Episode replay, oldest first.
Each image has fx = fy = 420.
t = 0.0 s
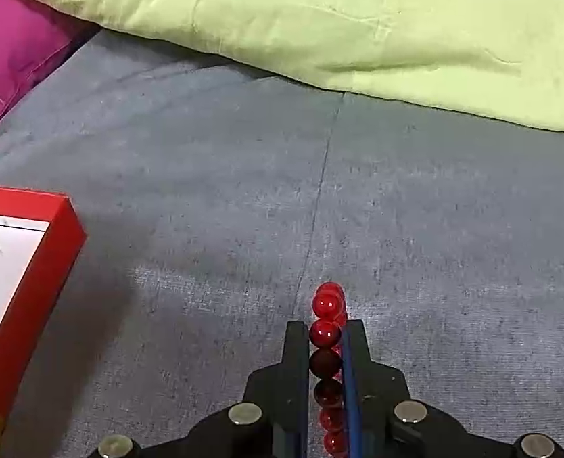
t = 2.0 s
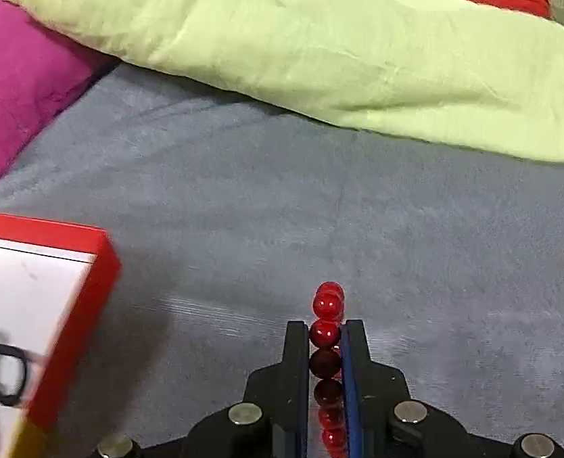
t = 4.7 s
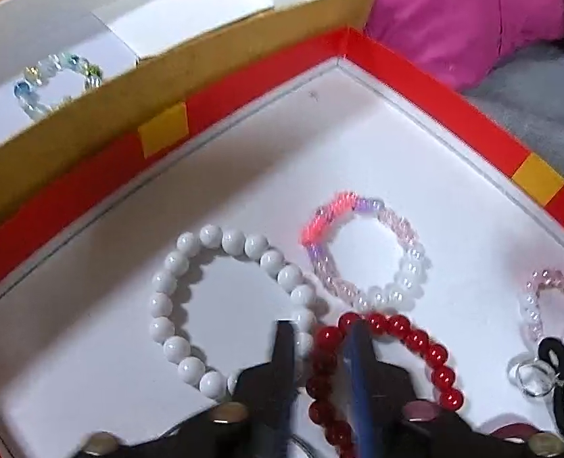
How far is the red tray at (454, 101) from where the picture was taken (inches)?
7.8

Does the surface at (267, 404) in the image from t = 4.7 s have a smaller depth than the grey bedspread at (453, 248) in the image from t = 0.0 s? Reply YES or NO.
YES

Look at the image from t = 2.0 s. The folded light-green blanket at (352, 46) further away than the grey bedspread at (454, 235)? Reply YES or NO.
YES

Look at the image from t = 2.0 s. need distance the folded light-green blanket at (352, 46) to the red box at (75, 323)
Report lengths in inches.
11.5

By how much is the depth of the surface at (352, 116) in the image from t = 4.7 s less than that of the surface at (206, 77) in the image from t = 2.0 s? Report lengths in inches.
5.7

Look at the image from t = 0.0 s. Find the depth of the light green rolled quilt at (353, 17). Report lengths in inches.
11.6

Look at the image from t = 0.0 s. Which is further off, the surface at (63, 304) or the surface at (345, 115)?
surface at (345, 115)

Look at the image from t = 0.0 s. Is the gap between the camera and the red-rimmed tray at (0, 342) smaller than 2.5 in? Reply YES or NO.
NO

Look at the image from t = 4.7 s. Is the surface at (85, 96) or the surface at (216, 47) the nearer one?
surface at (85, 96)

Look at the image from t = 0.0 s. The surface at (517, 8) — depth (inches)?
12.3

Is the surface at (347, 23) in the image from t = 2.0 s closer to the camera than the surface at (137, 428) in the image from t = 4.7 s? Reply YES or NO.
NO

